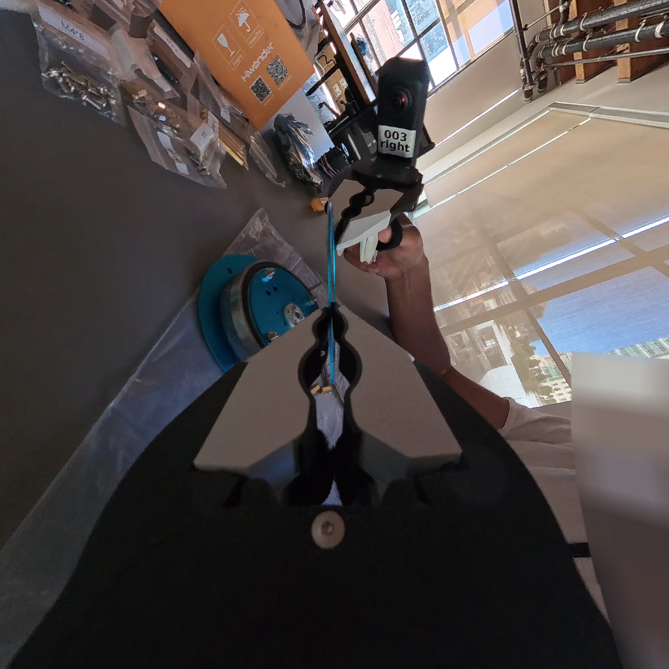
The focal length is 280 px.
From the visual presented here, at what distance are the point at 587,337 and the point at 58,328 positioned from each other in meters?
2.181

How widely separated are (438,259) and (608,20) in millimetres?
2798

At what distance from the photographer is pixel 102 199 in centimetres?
14.8

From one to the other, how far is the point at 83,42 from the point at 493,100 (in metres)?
6.677

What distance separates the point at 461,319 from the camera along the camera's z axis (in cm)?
233.3

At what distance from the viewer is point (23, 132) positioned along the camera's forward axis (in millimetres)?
129

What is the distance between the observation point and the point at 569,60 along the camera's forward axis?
3.872 meters

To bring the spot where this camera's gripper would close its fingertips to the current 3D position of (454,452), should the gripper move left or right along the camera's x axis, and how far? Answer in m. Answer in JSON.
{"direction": "right", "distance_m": 0.029}

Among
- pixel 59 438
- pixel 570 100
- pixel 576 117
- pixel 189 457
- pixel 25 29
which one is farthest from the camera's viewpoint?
pixel 570 100

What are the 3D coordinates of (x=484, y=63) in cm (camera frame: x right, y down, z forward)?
(242.2, -437.0, 452.2)

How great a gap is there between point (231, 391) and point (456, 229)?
3848 millimetres

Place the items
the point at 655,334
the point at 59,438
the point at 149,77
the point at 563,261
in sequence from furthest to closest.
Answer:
the point at 563,261, the point at 655,334, the point at 149,77, the point at 59,438

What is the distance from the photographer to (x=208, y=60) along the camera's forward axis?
27.0cm

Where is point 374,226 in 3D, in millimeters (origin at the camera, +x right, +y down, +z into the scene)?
(35, -93, 243)

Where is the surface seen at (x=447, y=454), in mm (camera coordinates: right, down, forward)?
(27, 28, 66)

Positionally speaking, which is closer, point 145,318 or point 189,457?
point 189,457

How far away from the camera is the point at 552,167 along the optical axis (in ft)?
10.118

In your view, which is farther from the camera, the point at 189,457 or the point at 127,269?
the point at 127,269

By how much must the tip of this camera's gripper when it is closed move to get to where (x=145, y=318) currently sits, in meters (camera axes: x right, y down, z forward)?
(-0.098, 0.006, -0.007)

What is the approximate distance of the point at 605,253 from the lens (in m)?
1.939

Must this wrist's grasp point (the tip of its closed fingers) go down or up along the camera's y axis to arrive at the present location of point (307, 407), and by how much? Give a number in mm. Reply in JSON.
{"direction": "down", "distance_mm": 35}

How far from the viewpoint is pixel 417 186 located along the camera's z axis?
0.283 metres

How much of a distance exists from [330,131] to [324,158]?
6.293ft

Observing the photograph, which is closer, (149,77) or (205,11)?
(149,77)

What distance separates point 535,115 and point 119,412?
6.147 meters

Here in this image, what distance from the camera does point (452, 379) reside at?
48.5 cm

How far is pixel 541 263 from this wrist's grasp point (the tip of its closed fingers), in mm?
2697
